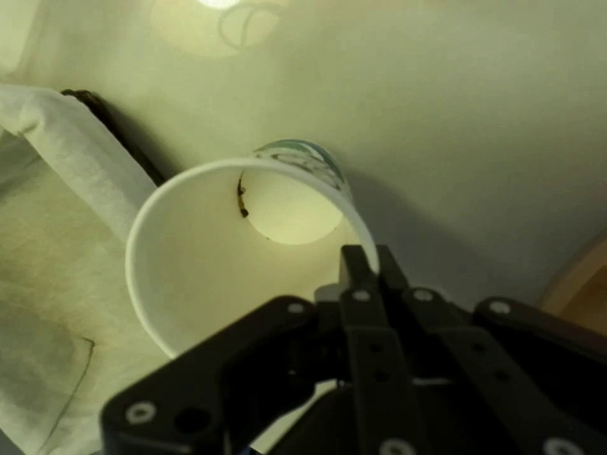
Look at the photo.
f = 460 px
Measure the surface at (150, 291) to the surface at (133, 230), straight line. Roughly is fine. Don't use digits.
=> three centimetres
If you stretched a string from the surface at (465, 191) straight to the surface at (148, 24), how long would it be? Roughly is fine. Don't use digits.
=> twenty-one centimetres
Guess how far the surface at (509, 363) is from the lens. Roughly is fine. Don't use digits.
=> nine centimetres
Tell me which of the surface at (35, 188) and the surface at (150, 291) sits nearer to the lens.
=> the surface at (150, 291)
